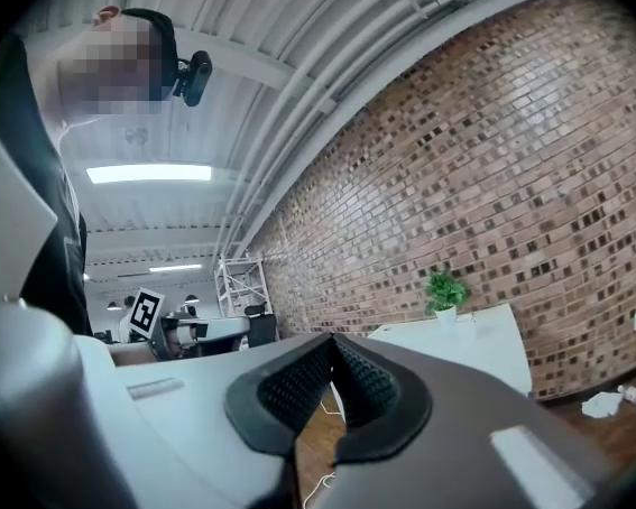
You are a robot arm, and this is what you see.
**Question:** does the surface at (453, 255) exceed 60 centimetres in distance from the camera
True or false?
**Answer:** true

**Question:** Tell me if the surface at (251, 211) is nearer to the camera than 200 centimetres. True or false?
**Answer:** false

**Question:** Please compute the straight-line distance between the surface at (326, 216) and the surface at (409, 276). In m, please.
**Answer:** 0.862

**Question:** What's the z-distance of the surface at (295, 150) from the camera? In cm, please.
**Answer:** 179.9

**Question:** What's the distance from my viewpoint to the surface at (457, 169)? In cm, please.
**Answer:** 67.1

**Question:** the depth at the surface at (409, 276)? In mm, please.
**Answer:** 944

